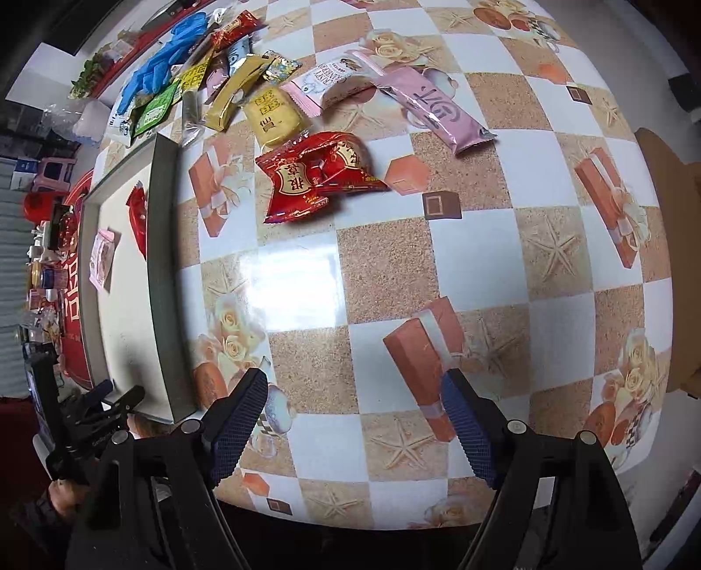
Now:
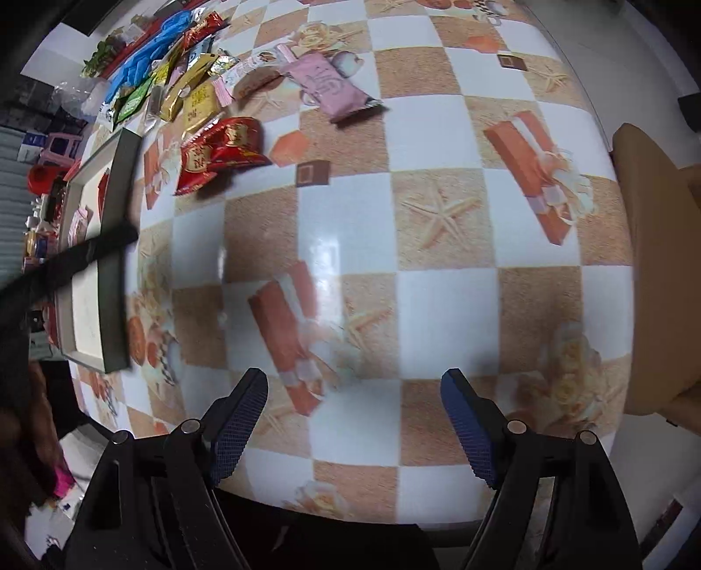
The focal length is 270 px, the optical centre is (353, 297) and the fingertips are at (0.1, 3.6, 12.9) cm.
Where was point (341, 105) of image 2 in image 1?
[462, 135]
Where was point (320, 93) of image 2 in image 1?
[436, 118]
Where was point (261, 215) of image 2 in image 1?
[388, 247]
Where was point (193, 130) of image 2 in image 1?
[275, 143]
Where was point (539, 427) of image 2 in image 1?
[617, 412]
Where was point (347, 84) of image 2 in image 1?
[461, 110]
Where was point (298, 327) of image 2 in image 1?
[443, 362]
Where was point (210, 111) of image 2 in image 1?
[297, 122]
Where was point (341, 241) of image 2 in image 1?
[479, 275]
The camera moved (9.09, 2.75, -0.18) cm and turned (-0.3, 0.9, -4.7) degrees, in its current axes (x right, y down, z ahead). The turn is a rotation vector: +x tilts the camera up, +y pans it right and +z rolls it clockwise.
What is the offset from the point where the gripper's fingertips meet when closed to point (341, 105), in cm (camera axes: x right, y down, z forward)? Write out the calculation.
Match in image 1: (462, 135)
Lens distortion: too large to triangulate
Depth ≈ 15.4 cm
Right of the camera ≈ -0.9 cm
Down from the camera ≈ -13.4 cm
From the fingertips = (right, down, depth) - fingertips = (-0.9, -13.4, 15.4) - (0.1, 3.6, 12.9) = (-1.0, -17.0, 2.5) cm
Would the fingertips close on that exact spot? no
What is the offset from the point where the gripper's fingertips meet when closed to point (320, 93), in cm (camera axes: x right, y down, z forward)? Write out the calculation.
Match in image 1: (436, 118)
Lens distortion: too large to triangulate
Depth ≈ 15.6 cm
Right of the camera ≈ -2.4 cm
Down from the camera ≈ -15.0 cm
From the fingertips = (right, down, depth) - fingertips = (-2.4, -15.0, 15.6) - (0.1, 3.6, 12.9) = (-2.5, -18.6, 2.7) cm
Would the fingertips close on that exact spot? no
